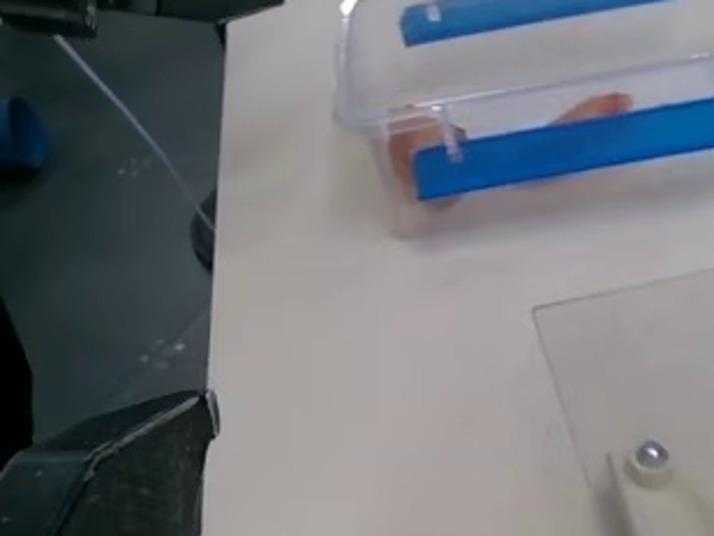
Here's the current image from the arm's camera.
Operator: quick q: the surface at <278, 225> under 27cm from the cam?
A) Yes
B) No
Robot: B
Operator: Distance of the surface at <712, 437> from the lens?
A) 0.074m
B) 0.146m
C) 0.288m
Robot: C
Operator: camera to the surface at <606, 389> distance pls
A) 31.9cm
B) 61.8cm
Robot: A
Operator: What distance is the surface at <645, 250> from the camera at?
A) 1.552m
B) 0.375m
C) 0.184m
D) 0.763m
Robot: B
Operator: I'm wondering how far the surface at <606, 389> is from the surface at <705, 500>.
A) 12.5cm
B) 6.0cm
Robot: B
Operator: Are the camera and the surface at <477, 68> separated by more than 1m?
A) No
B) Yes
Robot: A
